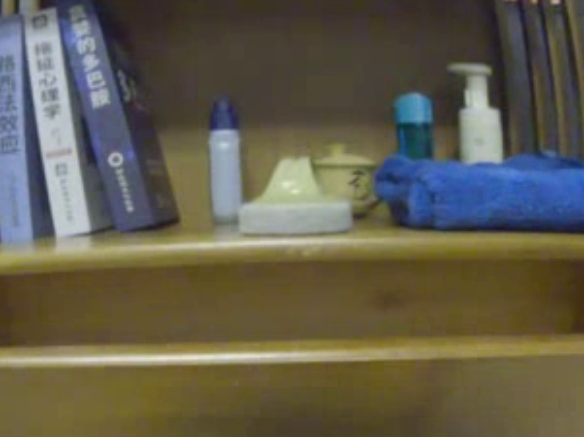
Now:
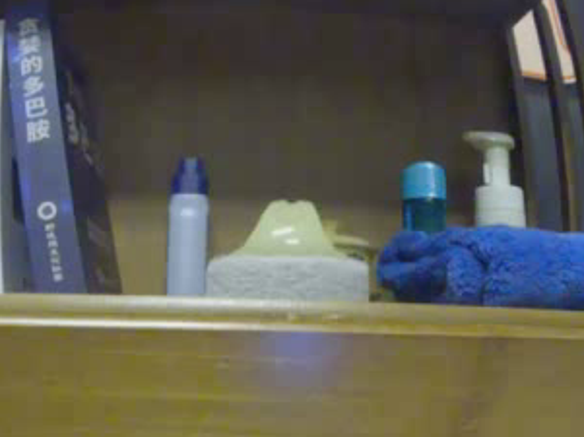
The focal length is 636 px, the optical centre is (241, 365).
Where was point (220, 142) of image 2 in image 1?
[245, 77]
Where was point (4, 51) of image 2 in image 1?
[61, 34]
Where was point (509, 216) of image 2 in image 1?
[487, 132]
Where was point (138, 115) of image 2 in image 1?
[174, 56]
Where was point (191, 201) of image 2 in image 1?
[225, 135]
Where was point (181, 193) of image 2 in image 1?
[217, 129]
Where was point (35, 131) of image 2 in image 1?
[98, 98]
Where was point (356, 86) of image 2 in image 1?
[357, 23]
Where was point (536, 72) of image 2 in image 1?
out of view
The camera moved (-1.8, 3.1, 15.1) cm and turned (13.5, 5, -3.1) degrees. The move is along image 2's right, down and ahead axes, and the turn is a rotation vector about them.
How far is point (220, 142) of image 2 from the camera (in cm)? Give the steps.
In image 1: (245, 77)
Lens distortion: too large to triangulate
Depth by eye ~ 56.2 cm
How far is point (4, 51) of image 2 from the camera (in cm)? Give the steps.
In image 1: (61, 34)
Lens distortion: too large to triangulate
Depth by eye ~ 40.1 cm
